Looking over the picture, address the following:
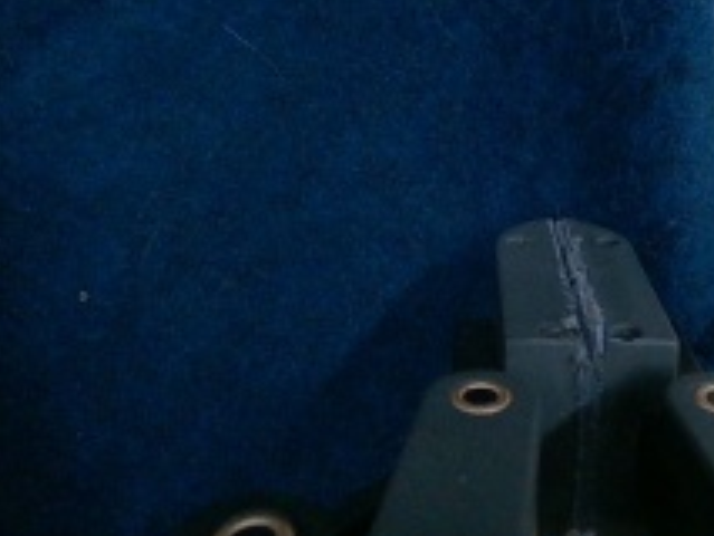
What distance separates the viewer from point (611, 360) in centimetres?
7.1

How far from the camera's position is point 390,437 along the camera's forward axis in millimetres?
97

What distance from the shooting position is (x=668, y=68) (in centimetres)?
9.4

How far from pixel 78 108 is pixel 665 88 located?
8.0cm

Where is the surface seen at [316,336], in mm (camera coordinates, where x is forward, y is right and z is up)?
(99, -5, -9)

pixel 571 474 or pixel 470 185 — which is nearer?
pixel 571 474

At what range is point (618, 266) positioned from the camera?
0.084 m

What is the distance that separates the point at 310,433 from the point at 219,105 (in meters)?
0.046

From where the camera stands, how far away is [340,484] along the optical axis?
97 millimetres

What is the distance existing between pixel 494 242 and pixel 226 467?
1.78 inches

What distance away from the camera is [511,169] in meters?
0.101

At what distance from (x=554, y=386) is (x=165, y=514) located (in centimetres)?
5.3

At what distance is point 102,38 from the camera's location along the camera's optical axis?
4.20 inches

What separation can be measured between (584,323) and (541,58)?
0.155 feet

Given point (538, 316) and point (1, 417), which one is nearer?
point (538, 316)

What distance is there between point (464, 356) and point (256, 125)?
4.4cm

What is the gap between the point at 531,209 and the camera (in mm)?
100

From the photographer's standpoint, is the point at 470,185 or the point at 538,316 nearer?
the point at 538,316

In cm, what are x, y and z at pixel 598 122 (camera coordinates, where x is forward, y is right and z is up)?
(9.9, 3.4, 2.1)

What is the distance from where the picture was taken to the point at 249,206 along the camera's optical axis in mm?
101

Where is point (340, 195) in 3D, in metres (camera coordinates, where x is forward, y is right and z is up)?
(0.101, -0.002, 0.010)
